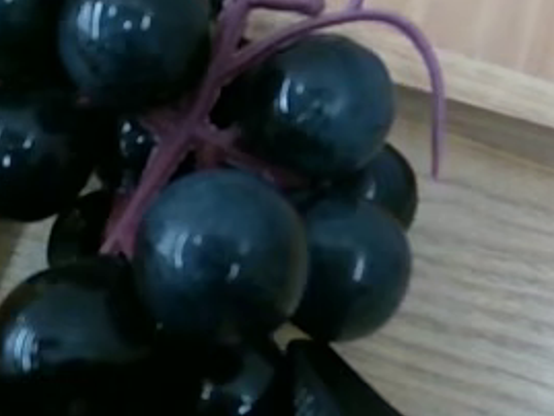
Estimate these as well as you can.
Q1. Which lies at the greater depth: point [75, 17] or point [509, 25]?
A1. Depth comparison of point [75, 17] and point [509, 25]: the farther is point [509, 25].

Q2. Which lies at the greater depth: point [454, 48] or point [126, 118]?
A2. Depth comparison of point [454, 48] and point [126, 118]: the farther is point [454, 48].

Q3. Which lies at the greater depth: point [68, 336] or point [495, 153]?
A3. Depth comparison of point [68, 336] and point [495, 153]: the farther is point [495, 153].

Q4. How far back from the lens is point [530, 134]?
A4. Looking through the camera, point [530, 134] is about 14.0cm away.

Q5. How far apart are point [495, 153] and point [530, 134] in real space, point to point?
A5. Measured point to point, point [495, 153] and point [530, 134] are 0.9cm apart.

